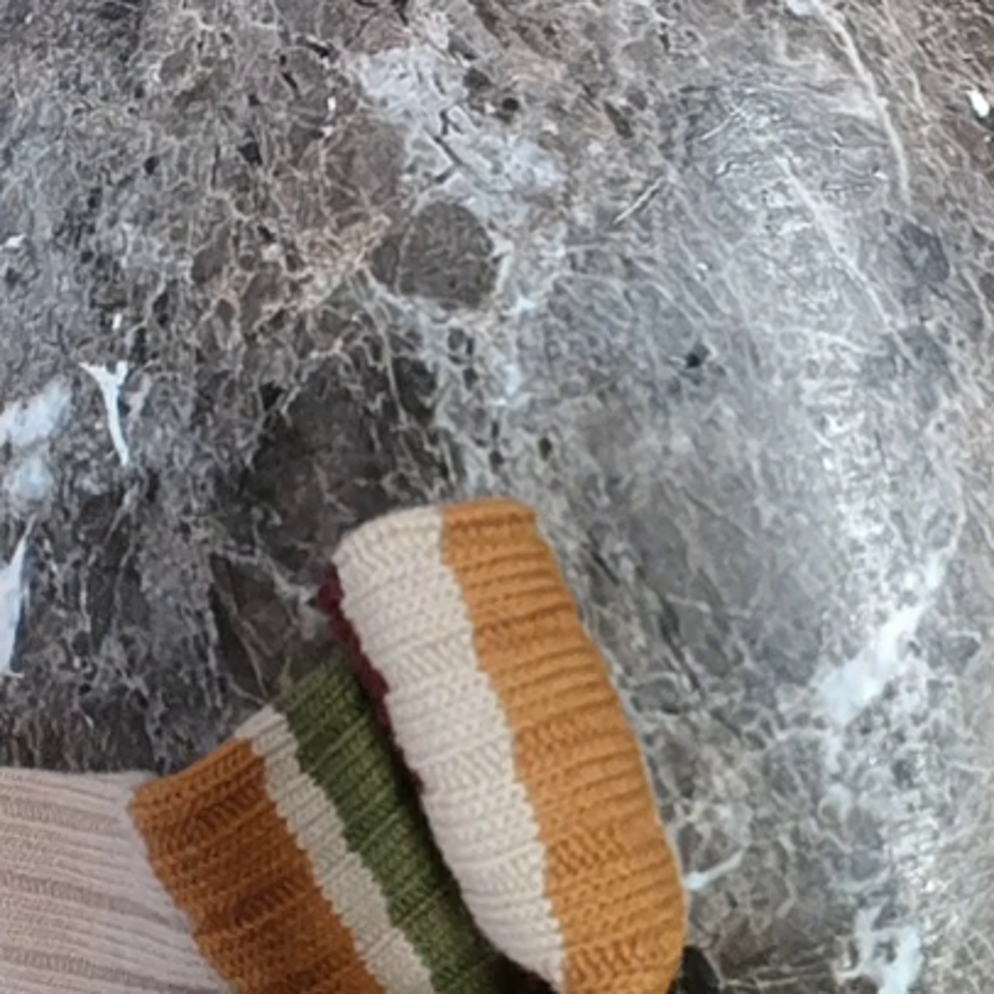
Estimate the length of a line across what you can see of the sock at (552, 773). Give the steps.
True size: about 2.4 cm
Edges: (431, 824), (637, 739)
Apparent size = sqrt((637 - 431)^2 + (824 - 739)^2) = 223 px
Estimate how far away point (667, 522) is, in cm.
10.5
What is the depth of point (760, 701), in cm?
10.4
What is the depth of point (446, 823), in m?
0.083
